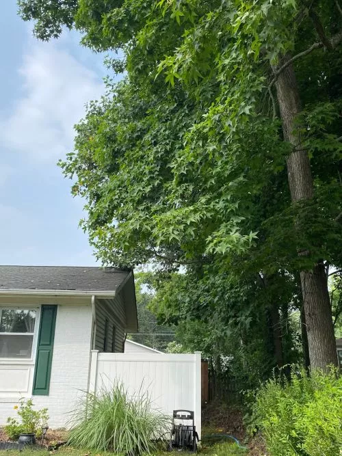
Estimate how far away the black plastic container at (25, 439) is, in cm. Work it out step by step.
Edge pixels: (18, 439), (35, 439)
Actual size ≈ 28.0 cm
Size in pixels = 35 - 18 = 17 px
Focal length ≈ 390 px
Distance from the camera = focal length * actual size / size in pixels = 390 * 28.0 / 17 = 642.4 cm
